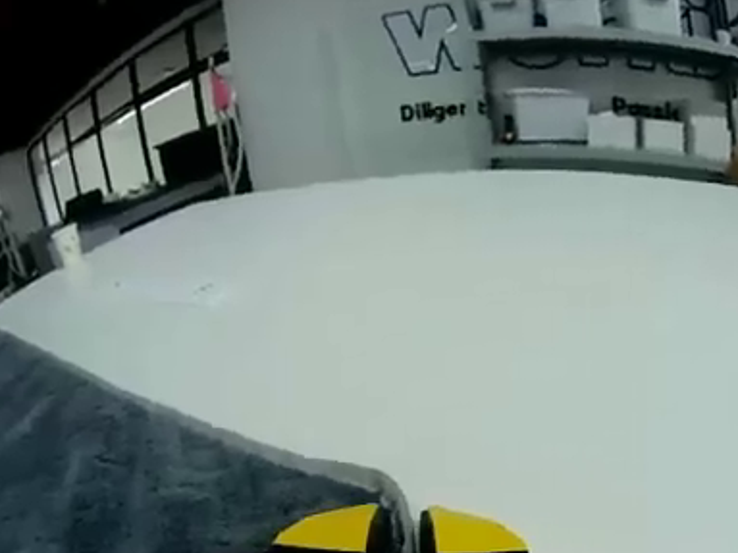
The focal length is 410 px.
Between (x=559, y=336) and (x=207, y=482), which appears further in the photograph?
(x=559, y=336)

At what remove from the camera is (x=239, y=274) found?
1.275 feet

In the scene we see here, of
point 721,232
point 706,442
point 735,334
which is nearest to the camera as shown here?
point 706,442

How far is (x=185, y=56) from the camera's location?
346.9 centimetres

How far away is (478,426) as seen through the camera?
5.91 inches

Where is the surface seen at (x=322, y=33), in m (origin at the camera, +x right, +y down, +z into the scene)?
(-0.324, -1.654, 2.403)

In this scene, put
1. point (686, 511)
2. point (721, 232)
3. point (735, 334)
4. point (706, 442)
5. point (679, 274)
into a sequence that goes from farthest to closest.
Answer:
point (721, 232), point (679, 274), point (735, 334), point (706, 442), point (686, 511)

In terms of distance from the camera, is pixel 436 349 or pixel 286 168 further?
pixel 286 168

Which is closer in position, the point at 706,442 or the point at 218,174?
the point at 706,442

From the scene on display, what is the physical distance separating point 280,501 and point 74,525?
9.4cm

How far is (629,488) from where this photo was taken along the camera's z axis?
10.4 centimetres

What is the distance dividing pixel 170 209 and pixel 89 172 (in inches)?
152.00

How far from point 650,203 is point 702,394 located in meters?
0.415

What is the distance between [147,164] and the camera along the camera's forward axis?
4248mm

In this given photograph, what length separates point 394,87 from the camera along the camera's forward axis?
2408mm

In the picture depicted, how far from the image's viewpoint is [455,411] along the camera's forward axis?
161 mm

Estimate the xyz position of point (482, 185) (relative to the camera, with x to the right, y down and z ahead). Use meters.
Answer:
(0.183, -0.151, 0.639)

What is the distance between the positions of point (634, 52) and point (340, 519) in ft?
8.453

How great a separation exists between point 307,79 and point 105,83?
11.523 feet

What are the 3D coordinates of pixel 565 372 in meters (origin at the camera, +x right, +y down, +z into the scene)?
(0.091, 0.043, 0.170)

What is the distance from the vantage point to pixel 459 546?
0.076m

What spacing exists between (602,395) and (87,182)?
21.515 feet

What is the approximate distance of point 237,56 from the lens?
2620mm
